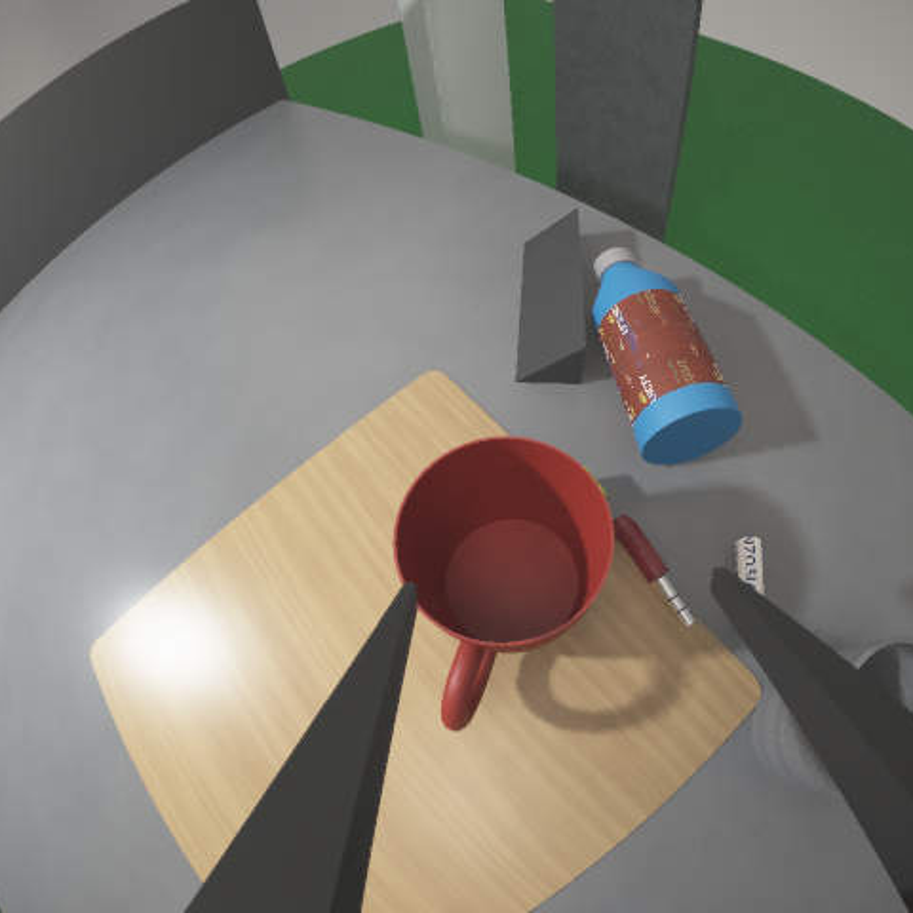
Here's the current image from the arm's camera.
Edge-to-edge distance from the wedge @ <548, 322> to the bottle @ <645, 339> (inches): 0.2 in
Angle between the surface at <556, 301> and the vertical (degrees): 49°
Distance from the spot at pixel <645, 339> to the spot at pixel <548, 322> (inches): 3.0 in
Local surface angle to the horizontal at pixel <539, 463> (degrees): 89°
